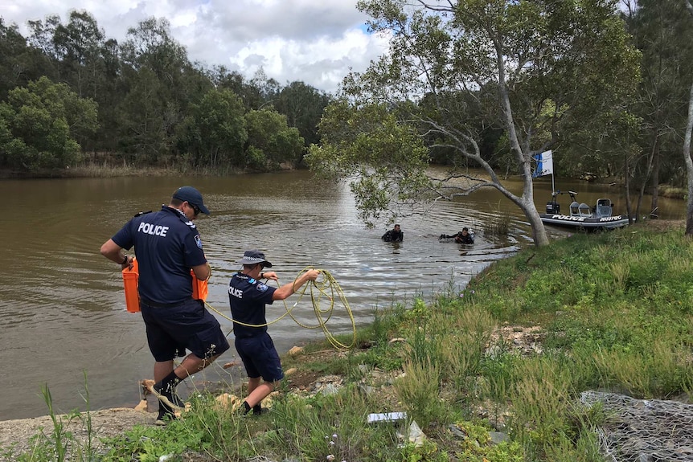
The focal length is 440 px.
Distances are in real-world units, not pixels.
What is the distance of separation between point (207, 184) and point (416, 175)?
3299 cm

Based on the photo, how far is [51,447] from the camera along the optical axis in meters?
3.08

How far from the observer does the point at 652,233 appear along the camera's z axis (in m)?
12.6

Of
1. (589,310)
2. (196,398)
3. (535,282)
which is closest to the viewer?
(196,398)

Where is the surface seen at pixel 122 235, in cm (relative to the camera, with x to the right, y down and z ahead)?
(-214, 4, 422)

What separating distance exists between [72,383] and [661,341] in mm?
7225

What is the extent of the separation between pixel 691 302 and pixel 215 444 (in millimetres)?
6225

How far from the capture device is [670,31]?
16.3 meters

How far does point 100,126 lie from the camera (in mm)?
49625

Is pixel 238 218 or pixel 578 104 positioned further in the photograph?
pixel 238 218

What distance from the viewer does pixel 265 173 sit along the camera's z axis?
60.1 m

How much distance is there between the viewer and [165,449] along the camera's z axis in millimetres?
3020

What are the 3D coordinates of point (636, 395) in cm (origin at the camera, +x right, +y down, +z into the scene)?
(244, 139, 372)

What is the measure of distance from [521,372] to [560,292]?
4370mm

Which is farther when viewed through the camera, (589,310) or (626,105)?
(626,105)

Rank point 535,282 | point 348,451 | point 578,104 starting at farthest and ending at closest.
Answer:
point 578,104 > point 535,282 > point 348,451

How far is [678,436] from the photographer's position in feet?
9.55

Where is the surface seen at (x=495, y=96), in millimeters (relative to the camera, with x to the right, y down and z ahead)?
(5109, -4600, 15109)

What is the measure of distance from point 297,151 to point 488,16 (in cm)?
5435

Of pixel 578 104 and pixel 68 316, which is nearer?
pixel 68 316

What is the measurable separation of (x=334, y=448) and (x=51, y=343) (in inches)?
258

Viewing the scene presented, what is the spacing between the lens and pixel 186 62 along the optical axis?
64438mm

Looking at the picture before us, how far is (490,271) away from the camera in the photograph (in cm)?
1162
